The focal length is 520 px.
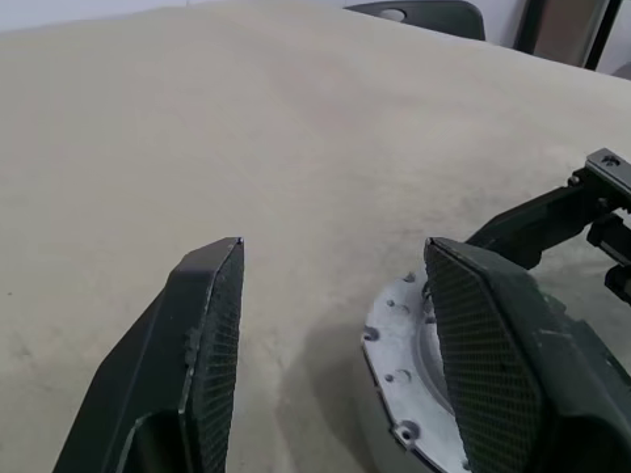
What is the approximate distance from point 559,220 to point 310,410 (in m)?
0.120

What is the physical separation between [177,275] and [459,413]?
0.054 m

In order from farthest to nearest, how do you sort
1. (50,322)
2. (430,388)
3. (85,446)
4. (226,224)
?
(226,224) → (50,322) → (430,388) → (85,446)

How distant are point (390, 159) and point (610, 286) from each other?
19.9cm

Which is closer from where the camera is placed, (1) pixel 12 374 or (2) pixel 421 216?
(1) pixel 12 374

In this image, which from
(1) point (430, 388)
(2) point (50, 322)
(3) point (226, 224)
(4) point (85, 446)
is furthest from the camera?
(3) point (226, 224)

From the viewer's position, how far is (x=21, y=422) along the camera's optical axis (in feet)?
0.587

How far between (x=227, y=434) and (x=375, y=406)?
93 mm

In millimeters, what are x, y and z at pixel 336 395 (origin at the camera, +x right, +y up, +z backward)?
(8, -61, -201)

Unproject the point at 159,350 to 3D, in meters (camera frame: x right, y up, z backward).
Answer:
(-0.020, -0.015, -0.067)

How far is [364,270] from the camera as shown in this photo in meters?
0.265

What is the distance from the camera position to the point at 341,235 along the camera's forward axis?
29.0cm

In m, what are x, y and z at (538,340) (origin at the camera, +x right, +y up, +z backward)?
(0.028, -0.013, -0.068)

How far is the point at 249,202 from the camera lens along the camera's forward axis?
30.9 cm

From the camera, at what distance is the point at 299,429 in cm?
18.8

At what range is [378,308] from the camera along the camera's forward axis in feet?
0.625

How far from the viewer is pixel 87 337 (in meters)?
0.214

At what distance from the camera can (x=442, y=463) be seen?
0.145m

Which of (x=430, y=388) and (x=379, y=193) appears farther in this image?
(x=379, y=193)

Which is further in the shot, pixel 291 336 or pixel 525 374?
pixel 291 336

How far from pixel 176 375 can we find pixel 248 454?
128 millimetres

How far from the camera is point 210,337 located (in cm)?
7.2

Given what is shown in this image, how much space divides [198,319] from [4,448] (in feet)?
0.483
